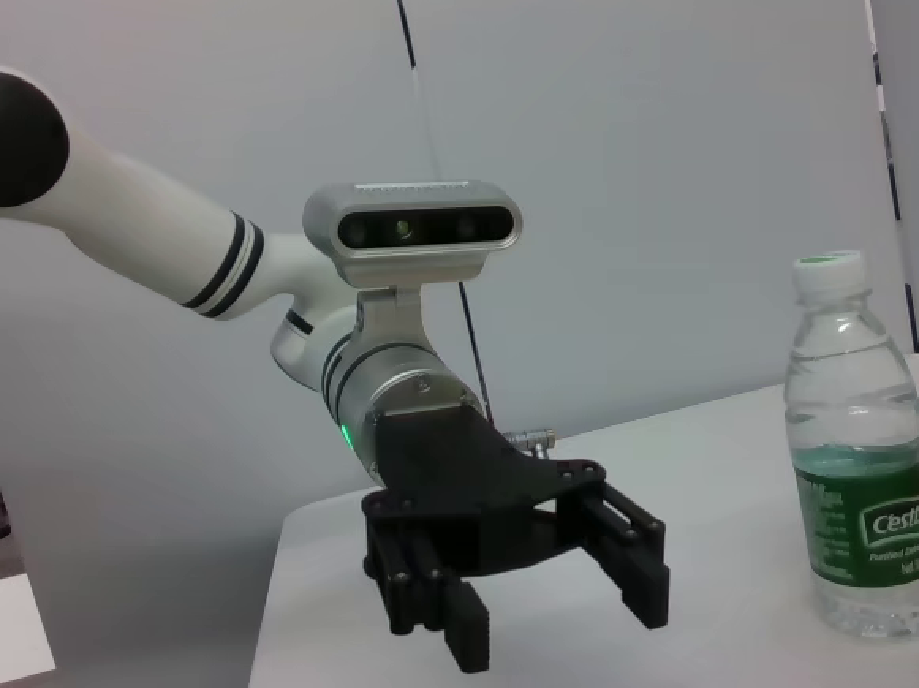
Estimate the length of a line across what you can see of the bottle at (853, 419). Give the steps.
Actual size ≈ 18.1 cm
Opposite edges: (831, 253), (883, 637)
Size in the image = √((883 - 831)² + (637 - 253)²) = 388 px
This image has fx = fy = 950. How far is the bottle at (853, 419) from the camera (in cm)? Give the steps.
Distance from the camera = focal length × actual size / size in the image = 950 × 18.1 / 388 = 44.3 cm
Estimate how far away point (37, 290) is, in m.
0.82
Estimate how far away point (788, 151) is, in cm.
88.7
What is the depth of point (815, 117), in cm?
88.4
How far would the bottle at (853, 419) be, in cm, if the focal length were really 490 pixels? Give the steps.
Distance from the camera = focal length × actual size / size in the image = 490 × 18.1 / 388 = 22.9 cm
